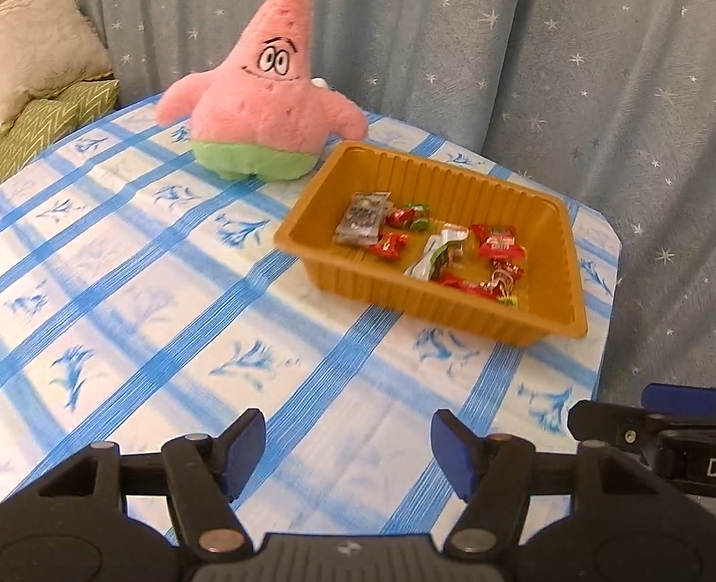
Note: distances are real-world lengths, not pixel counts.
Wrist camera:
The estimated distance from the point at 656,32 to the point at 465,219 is 0.412 m.
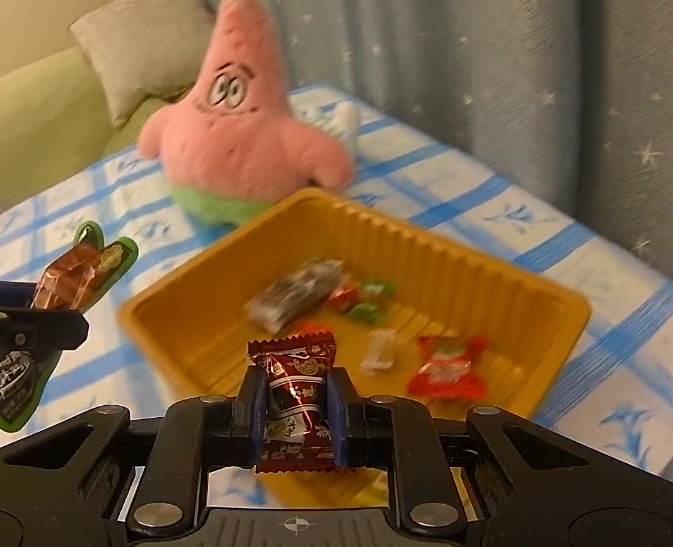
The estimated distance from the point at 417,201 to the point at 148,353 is 0.334 m.
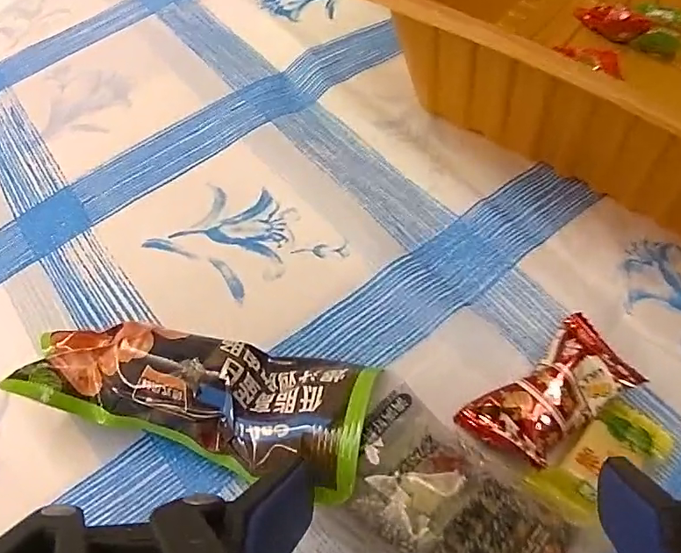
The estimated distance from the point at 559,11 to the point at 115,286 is 0.272 m.
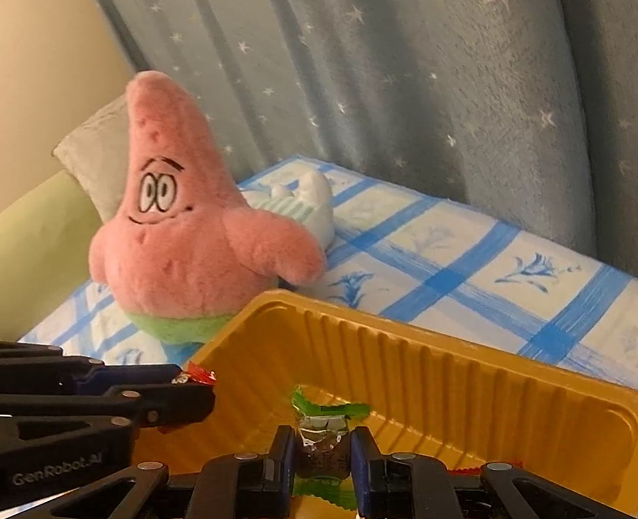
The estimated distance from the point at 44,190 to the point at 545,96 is 1.489 m.
